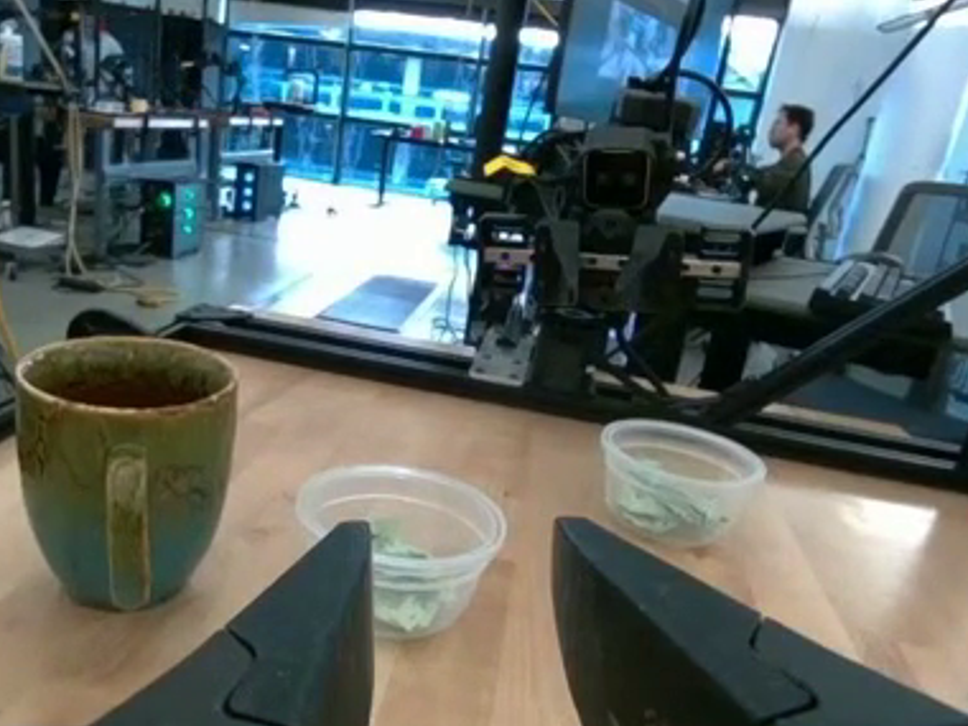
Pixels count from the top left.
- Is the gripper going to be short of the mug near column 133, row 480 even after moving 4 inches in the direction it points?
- yes
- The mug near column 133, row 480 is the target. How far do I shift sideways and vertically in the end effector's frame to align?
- 0.114 metres to the left; 0.092 metres down
